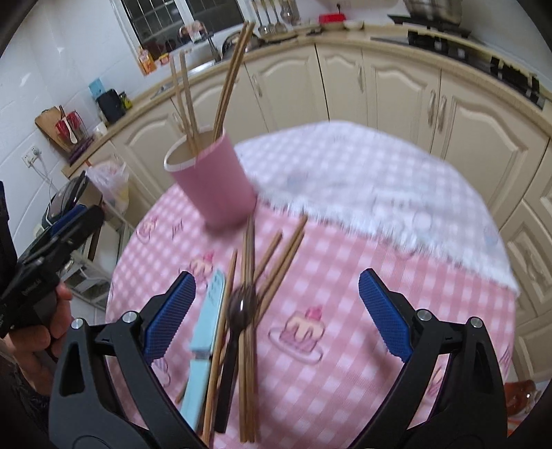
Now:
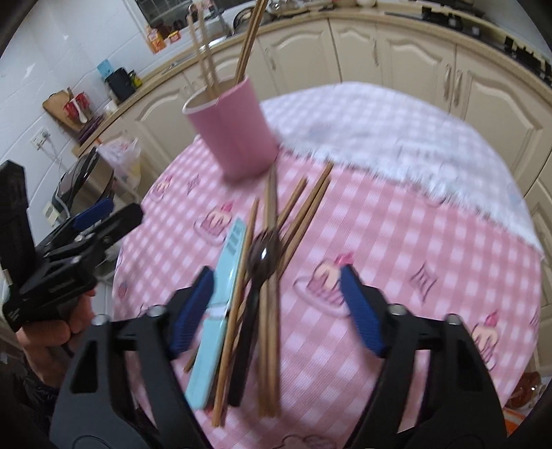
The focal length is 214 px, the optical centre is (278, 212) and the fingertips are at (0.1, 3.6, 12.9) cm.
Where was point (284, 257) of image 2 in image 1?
[260, 308]
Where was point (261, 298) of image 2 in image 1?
[239, 344]
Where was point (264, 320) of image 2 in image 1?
[242, 363]
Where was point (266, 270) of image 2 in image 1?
[243, 321]
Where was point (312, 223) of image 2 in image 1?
[285, 277]
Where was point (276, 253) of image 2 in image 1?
[252, 307]
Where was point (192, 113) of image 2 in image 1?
[173, 171]
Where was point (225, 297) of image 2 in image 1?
[208, 342]
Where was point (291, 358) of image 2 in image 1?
[267, 396]
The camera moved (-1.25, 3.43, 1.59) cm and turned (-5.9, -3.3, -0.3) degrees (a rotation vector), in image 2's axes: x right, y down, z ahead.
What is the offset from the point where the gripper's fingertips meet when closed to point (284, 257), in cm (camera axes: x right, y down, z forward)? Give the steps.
Same point in image 1: (260, 308)
Lens distortion: too large to triangulate
Estimated depth ≈ 18.6 cm
Right of the camera = (x − centre x) × depth / focal length = (284 − 278) × 18.6 / 214 = 0.5 cm
Down from the camera = (y − centre y) × depth / focal length = (257 − 212) × 18.6 / 214 = 3.9 cm
Offset = (right, down, depth) − fingertips = (0.5, 3.9, 18.6) − (0.1, 3.6, 12.9) = (0.4, 0.3, 5.7) cm
Would closing now pinch that exact spot? no
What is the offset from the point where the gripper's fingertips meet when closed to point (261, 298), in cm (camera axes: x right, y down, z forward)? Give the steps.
Same point in image 1: (239, 344)
Lens distortion: too large to triangulate
Estimated depth ≈ 16.4 cm
Right of the camera ≈ -1.3 cm
Down from the camera ≈ 7.0 cm
Offset = (right, down, depth) − fingertips = (-1.3, 7.0, 16.4) − (0.1, 3.6, 12.9) = (-1.4, 3.4, 3.5) cm
Would closing now pinch that exact spot? no
